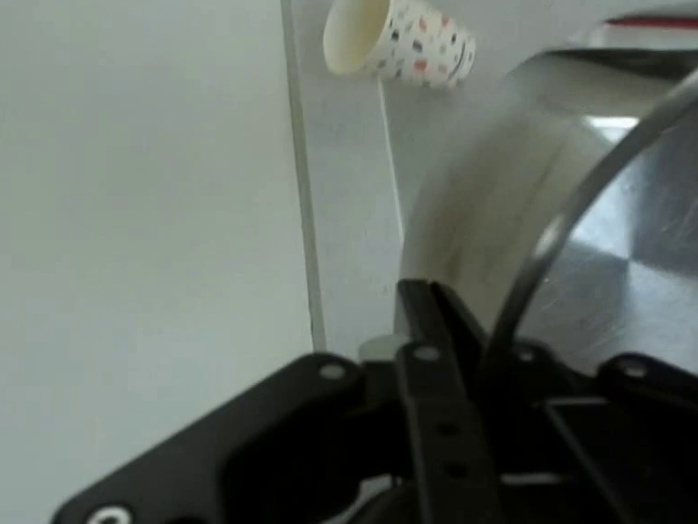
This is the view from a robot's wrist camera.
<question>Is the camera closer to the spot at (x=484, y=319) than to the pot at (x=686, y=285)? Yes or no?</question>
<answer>yes</answer>
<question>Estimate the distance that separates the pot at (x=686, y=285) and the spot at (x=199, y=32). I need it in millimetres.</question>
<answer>roughly 513 mm</answer>
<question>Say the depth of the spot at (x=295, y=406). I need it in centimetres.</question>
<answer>roughly 10.8 cm</answer>
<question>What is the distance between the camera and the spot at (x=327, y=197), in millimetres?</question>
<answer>roughly 615 mm</answer>
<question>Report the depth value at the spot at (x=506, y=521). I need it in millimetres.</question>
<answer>roughly 78 mm</answer>
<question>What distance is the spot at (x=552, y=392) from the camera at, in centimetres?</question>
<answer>roughly 11.5 cm</answer>
